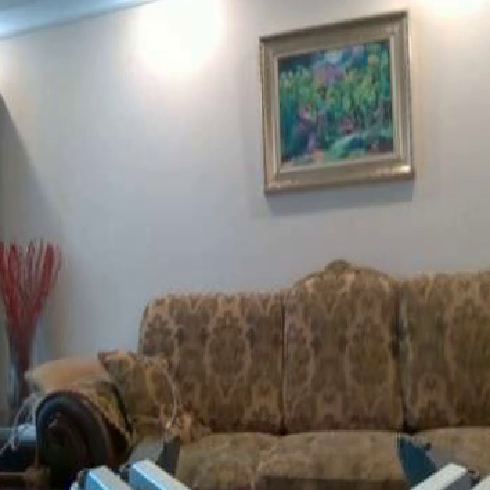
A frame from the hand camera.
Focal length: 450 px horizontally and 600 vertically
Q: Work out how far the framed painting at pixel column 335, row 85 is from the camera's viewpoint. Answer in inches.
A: 93.8 inches
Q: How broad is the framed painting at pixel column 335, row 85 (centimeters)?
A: 77.5 centimeters
